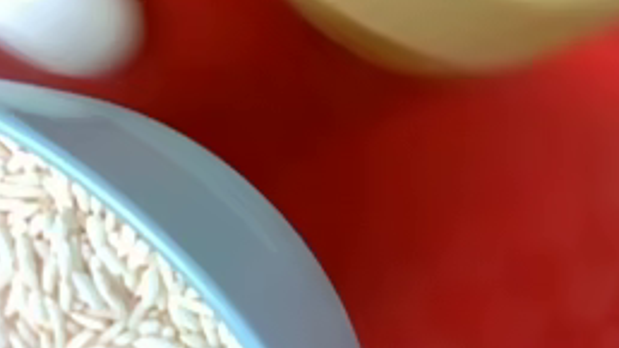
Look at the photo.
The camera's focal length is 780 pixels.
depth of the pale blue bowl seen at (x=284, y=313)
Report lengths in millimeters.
The pale blue bowl seen at (x=284, y=313) sits about 88 mm away.
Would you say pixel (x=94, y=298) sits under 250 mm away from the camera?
yes
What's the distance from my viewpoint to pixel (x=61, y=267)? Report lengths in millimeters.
It's about 121 mm away.
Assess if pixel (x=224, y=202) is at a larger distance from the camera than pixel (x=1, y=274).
no
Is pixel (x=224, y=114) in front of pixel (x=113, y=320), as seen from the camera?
no
